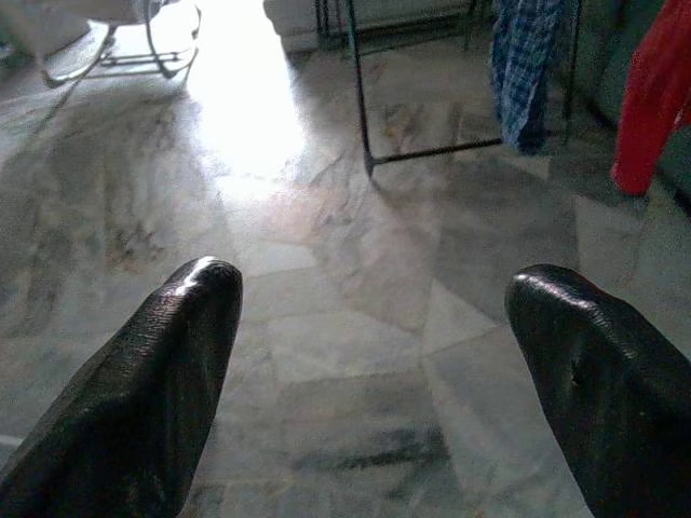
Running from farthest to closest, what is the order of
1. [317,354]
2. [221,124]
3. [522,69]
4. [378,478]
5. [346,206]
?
1. [221,124]
2. [346,206]
3. [317,354]
4. [378,478]
5. [522,69]

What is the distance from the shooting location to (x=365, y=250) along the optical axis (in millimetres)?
952

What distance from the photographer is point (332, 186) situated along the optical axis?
110.0 cm

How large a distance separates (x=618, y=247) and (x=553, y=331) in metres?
0.98

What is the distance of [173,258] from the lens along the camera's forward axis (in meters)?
0.98

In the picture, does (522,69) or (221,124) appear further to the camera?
(221,124)

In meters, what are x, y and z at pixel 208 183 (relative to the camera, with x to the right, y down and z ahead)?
(-0.365, -0.196, 1.140)

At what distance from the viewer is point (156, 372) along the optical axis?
61 millimetres

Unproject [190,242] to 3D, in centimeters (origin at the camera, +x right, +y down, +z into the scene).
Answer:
(-36.4, -4.0, 100.5)

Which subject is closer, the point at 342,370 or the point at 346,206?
the point at 342,370

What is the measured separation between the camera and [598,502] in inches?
2.73

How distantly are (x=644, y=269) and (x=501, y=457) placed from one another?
49.5 centimetres

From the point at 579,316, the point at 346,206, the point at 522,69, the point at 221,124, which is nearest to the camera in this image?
the point at 579,316

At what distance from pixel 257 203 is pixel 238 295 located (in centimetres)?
100.8

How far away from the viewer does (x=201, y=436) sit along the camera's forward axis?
7.8 cm

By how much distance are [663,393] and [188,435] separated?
69mm

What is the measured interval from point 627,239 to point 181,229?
98.7cm

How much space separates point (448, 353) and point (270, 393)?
0.32 meters

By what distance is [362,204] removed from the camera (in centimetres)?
104.7

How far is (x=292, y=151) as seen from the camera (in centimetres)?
120.8

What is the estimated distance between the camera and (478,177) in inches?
42.61

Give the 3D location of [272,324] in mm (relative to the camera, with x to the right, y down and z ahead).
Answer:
(-149, 125, 852)

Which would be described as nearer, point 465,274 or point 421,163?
point 465,274
